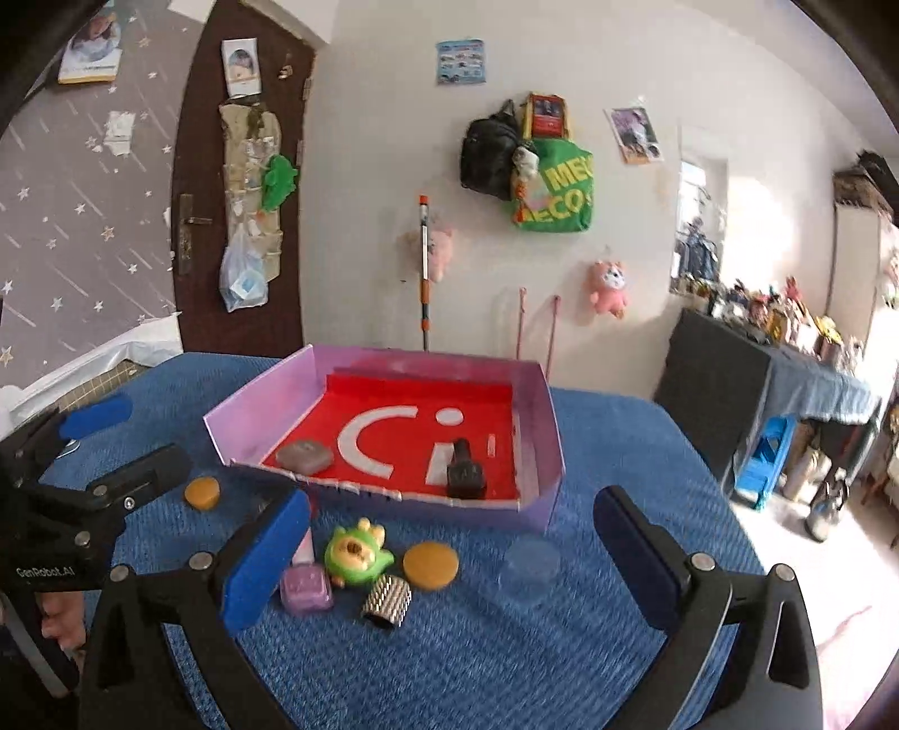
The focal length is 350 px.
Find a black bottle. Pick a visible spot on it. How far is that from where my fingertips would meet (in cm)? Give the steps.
Where the fingertips would meet: at (453, 486), depth ≈ 12.9 cm
Black bottle: at (465, 478), depth ≈ 29.4 cm
Forward = object depth - fingertip depth = 29.4 - 12.9 = 16.5 cm
Right of the fingertips ≈ 1.2 cm
Down from the fingertips ≈ 3.9 cm
Total distance = sqrt(forward^2 + right^2 + down^2) = sqrt(16.5^2 + 1.2^2 + 3.9^2) = 17.0 cm
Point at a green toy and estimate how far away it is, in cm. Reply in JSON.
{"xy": [357, 555], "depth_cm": 20.3}
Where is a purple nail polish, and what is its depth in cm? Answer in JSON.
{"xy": [307, 587], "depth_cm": 18.5}
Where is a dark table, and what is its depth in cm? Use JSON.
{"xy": [731, 382], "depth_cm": 93.7}
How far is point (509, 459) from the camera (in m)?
0.350
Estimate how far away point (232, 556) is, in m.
0.064
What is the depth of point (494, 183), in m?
1.129
